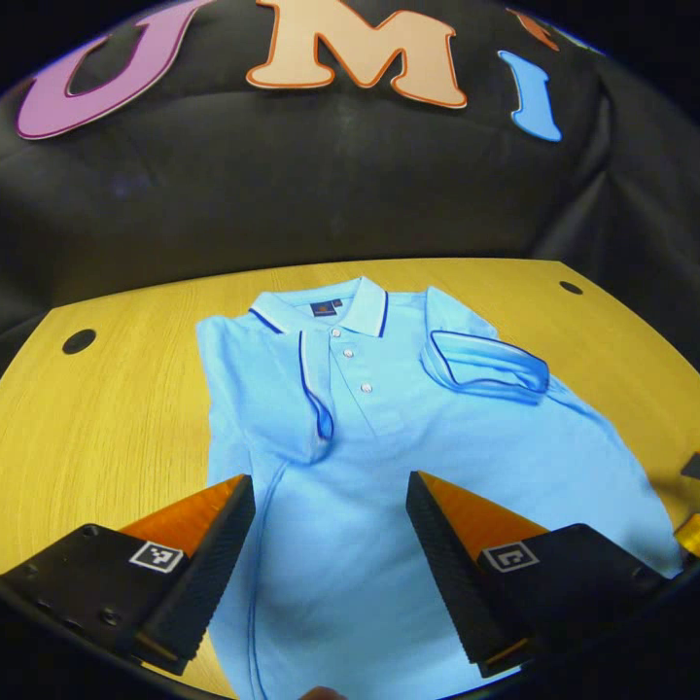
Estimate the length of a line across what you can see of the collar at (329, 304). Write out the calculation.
Physical size ≈ 15.5 cm
Edges: (254, 302), (387, 307)
Apparent size = √((387 − 254)² + (307 − 302)²) = 133 px
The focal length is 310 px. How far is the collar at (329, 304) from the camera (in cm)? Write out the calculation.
Depth = focal length × physical size / apparent size = 310 × 15.5 / 133 = 36.1 cm
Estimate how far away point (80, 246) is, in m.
0.319
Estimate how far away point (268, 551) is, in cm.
14.6
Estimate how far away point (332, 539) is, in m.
0.155
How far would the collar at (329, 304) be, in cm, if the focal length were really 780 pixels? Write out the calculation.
Depth = focal length × physical size / apparent size = 780 × 15.5 / 133 = 90.9 cm
